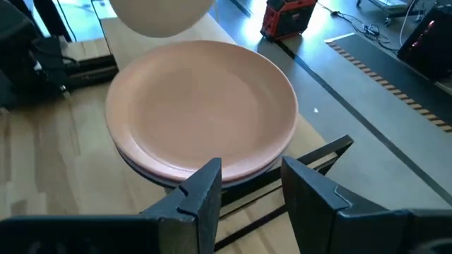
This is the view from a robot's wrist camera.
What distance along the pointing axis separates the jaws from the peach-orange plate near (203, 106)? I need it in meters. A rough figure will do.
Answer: 0.17 m along the approach axis.
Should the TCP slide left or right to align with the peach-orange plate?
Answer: Left, that's it.
